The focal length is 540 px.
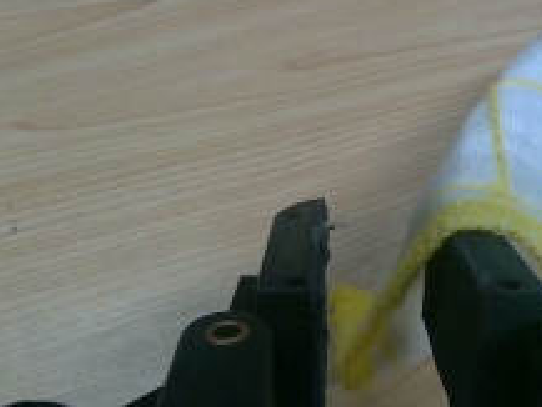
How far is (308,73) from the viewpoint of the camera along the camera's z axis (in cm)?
19.4

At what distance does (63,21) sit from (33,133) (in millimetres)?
56

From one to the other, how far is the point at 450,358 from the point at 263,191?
92mm

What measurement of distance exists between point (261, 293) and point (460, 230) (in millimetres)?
38

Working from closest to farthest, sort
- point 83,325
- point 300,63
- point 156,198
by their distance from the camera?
1. point 83,325
2. point 156,198
3. point 300,63

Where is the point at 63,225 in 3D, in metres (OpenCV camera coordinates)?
(-0.059, 0.007, 0.162)

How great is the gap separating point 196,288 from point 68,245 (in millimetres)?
39

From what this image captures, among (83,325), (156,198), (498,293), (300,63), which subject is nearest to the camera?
(498,293)

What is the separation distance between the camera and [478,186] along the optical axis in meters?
0.103

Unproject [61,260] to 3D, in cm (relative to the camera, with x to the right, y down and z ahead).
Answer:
(-5.7, 1.6, 15.5)

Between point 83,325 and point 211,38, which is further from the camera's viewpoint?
point 211,38

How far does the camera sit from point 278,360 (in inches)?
3.06

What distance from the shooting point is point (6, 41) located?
21.0 centimetres

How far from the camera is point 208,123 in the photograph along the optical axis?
18.2cm

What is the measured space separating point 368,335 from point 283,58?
0.384ft

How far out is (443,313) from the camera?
0.088 meters

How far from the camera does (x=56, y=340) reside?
0.141m

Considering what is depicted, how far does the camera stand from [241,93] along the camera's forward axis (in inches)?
7.47

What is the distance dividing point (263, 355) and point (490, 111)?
0.267 feet

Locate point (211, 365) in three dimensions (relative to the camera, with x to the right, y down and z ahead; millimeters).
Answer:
(-7, 20, 66)

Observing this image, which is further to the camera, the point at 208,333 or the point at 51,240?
the point at 51,240

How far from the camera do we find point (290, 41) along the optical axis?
0.670 ft

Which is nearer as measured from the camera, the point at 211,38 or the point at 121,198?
the point at 121,198
